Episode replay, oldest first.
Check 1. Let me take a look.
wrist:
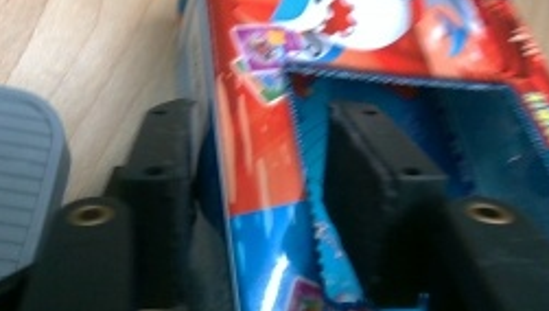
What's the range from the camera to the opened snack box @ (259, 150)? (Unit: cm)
9 centimetres

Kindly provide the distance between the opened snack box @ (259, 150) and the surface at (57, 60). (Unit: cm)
8 centimetres

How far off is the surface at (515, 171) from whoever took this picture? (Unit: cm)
13 centimetres

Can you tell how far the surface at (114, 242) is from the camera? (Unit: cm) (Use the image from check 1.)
6 centimetres

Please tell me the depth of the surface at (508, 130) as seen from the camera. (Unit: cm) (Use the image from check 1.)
13 centimetres

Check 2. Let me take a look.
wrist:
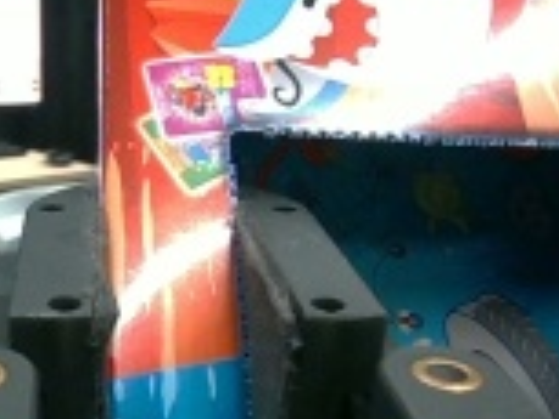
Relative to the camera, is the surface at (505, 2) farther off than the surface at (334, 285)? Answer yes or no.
Yes

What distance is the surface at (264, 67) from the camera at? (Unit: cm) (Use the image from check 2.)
12 centimetres

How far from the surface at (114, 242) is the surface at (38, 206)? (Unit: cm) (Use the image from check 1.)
3 centimetres

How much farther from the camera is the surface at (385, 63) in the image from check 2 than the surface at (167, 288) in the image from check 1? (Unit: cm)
5 centimetres

